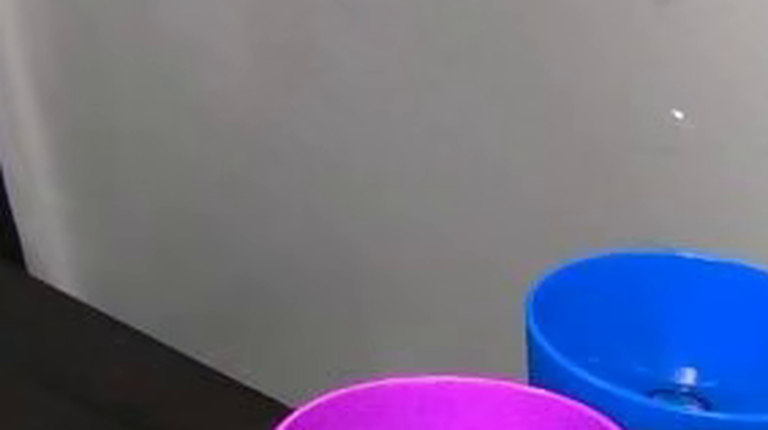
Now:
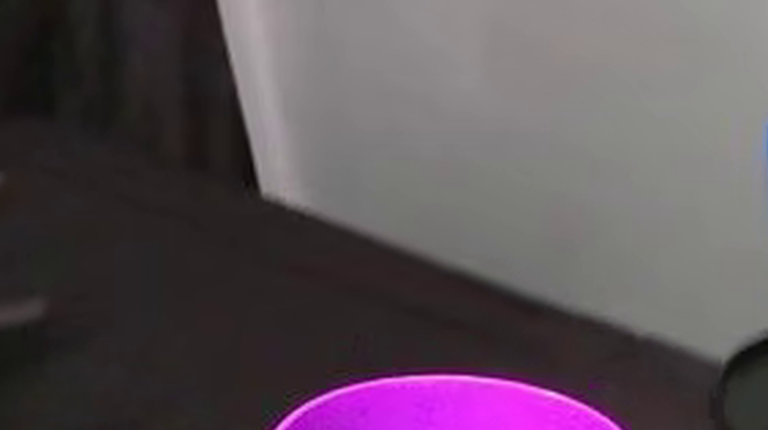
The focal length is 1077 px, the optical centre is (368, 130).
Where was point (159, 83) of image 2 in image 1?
out of view
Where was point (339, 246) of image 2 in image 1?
[41, 318]
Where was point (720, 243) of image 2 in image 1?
[505, 273]
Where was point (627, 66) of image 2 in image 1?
[408, 76]
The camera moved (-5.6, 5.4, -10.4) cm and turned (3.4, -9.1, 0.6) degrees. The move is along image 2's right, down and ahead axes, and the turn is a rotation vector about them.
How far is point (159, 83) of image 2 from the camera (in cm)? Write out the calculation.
Same point in image 1: out of view, so can't triangulate
Estimated depth ≈ 105.3 cm
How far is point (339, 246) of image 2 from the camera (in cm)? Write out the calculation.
Same point in image 1: (41, 318)
Lens distortion: small
Without the rotation = (41, 318) rotated by (-3.4, 9.1, -0.6) degrees = (220, 380)
Parallax in y = 380 - 246 = 134 px
Pixels from centre = 380 - 130 = 250 px
Depth = (focal length · move down - pixels from centre · move ahead) / parallax = (1077 · 5.4 - 250 · (-10.4)) / 134 = (5815.8 - (-2600)) / 134 = 8415.8 / 134 = 62.8 cm
